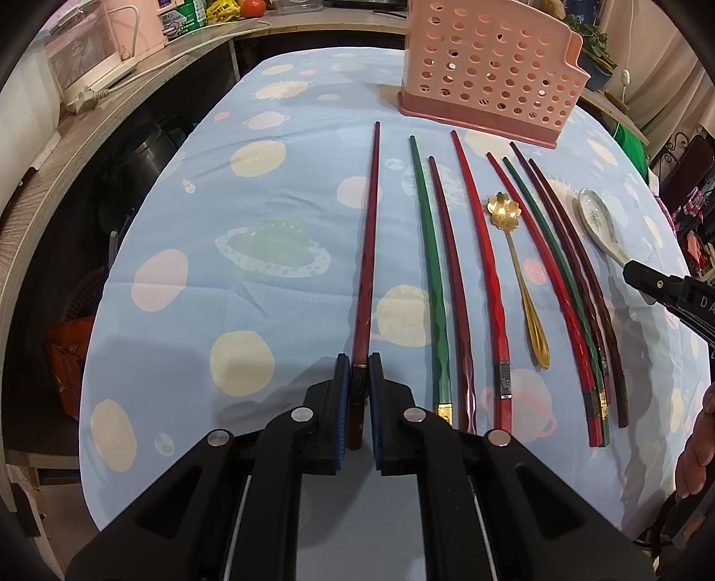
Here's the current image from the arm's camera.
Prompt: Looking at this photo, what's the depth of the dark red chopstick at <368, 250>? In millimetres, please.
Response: 152 millimetres from the camera.

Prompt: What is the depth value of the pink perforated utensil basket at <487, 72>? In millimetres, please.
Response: The depth is 161 millimetres.

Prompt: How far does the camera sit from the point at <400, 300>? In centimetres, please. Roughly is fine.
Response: It's roughly 14 centimetres from the lens.

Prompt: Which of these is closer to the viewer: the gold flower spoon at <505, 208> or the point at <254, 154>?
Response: The gold flower spoon at <505, 208> sits closer.

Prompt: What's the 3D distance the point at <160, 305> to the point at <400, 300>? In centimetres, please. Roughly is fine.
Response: Roughly 14 centimetres in a straight line.

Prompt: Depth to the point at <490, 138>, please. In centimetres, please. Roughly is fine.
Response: It's roughly 21 centimetres from the lens.

